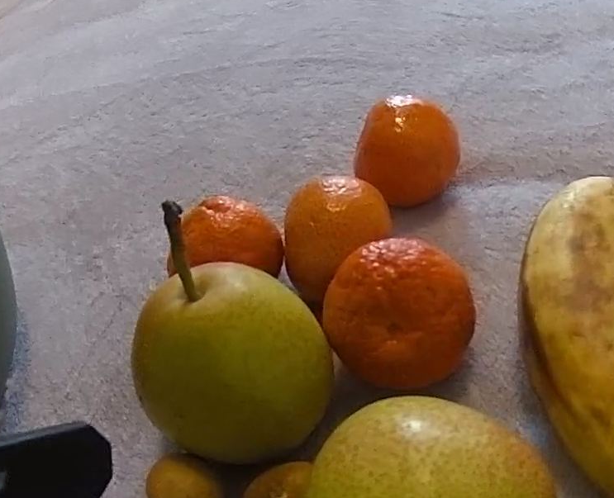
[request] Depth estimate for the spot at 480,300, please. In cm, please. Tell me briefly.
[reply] The spot at 480,300 lies at roughly 21.2 cm from the camera.
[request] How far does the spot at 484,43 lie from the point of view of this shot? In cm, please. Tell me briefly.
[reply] Along the camera's viewing axis, the spot at 484,43 is 35.0 cm out.
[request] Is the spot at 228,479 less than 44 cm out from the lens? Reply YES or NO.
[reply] YES
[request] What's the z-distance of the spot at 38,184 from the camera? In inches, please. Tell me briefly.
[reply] Along the camera's viewing axis, the spot at 38,184 is 14.8 in out.
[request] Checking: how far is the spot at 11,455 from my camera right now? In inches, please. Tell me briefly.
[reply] The spot at 11,455 sits 4.3 in from the camera.
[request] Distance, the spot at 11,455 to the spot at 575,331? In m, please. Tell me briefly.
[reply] The estimated distance from the spot at 575,331 to the spot at 11,455 is 0.142 m.
